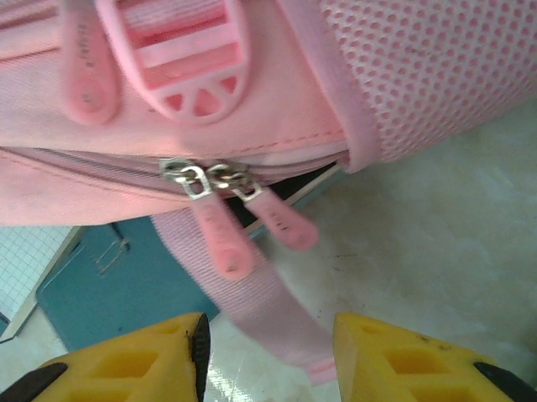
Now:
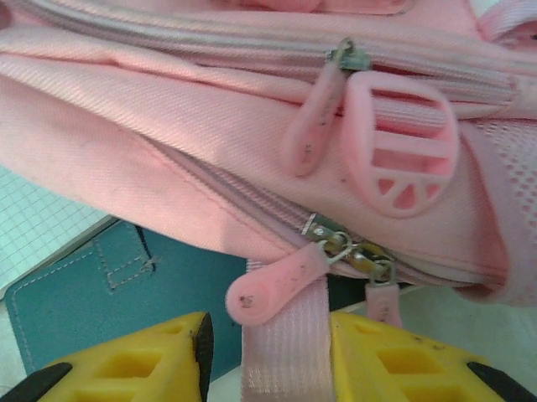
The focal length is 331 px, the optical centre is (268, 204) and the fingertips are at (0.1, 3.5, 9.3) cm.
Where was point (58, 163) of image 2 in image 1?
out of view
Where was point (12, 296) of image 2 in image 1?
[40, 298]
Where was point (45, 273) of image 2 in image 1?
[55, 274]
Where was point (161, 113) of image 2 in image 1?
out of view
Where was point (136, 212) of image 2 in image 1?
[36, 216]
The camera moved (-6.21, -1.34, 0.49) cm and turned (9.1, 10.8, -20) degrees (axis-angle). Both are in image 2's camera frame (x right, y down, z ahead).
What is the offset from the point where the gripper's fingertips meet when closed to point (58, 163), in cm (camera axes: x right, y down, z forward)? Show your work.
Same point in image 1: out of view, so can't triangulate
Depth: about 9.5 cm
Right of the camera = (x - centre x) * depth / focal length = (58 - 268) * 9.5 / 331 = -6.0 cm
Down from the camera = (y - centre y) * depth / focal length = (163 - 204) * 9.5 / 331 = -1.2 cm
Offset = (right, down, depth) - fingertips = (-6.0, -1.2, 9.5) - (0.1, 3.5, 9.3) = (-6.1, -4.7, 0.2) cm
Between the fingers? no
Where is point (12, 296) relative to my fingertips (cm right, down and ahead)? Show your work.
Same point in image 1: (40, 298)
Lens distortion: small
With the camera's turn undone = (40, 298) rotated by (-9.1, -10.8, 20) degrees = (-115, 262)
Parallax in x = -115 - 12 = -127 px
Pixels from centre = -115 - 268 = -383 px
Depth = (focal length * move right - pixels from centre * move ahead) / parallax = (331 * (-6.21) - (-383) * 0.49) / (-127) = (-2055.51 - (-187.67)) / (-127) = -1867.84 / (-127) = 14.7 cm
Right of the camera: about -11.6 cm
Down from the camera: about 4.1 cm
Offset = (right, down, depth) - fingertips = (-11.6, 4.1, 14.7) - (0.1, 3.5, 9.3) = (-11.7, 0.6, 5.4) cm
Between the fingers? no
